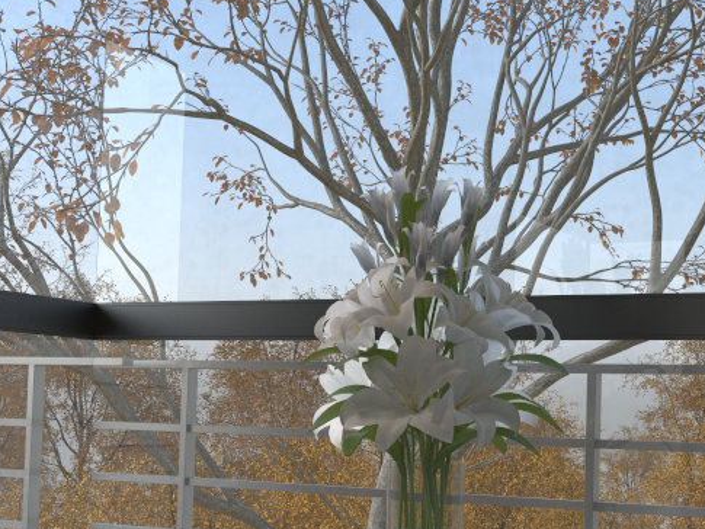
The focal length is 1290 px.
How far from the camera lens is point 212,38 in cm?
592

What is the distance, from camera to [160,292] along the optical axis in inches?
229

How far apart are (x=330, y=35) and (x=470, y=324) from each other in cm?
1222

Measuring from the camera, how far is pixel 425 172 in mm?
15266

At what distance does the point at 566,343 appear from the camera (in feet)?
15.4

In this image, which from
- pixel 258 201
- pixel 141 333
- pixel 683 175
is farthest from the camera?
pixel 258 201

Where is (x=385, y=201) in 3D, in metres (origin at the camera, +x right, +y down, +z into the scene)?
(0.06, -0.11, 2.31)

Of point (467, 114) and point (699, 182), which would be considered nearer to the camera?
point (699, 182)

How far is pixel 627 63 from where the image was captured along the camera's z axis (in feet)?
52.2

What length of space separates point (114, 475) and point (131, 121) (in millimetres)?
2904

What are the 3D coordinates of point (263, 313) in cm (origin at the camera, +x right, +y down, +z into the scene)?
(-21, 12, 303)

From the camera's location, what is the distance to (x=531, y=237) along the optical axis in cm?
1620

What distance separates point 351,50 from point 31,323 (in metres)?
2.69

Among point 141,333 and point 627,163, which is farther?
point 627,163

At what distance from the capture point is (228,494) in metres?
15.2

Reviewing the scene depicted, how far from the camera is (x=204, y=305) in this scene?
311 cm

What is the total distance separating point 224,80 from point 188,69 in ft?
1.03

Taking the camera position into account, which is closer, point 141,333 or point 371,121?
point 141,333

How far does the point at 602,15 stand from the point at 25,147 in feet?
33.8

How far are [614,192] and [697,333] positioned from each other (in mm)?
2250

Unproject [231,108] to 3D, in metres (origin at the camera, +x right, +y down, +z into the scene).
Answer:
(-0.53, -0.69, 5.81)

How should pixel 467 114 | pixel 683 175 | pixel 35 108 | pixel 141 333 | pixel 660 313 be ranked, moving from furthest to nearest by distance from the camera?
pixel 35 108 > pixel 467 114 > pixel 683 175 > pixel 141 333 > pixel 660 313

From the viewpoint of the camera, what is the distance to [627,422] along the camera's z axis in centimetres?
443
